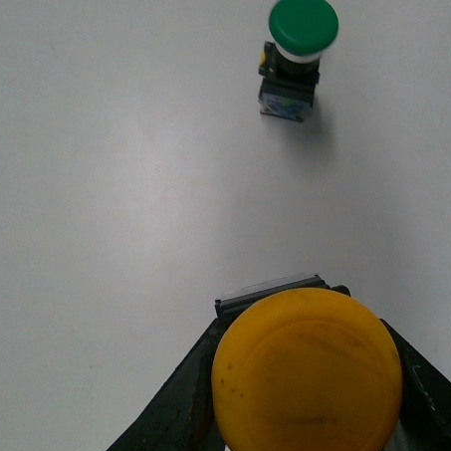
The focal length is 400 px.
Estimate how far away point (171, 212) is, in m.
0.259
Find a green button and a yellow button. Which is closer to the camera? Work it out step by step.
Green button: pixel (303, 25), depth: about 20.9 cm
Yellow button: pixel (308, 372), depth: about 7.3 cm
Comparison: 7.3 < 20.9
Answer: yellow button
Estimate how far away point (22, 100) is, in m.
0.268
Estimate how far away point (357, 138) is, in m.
0.281
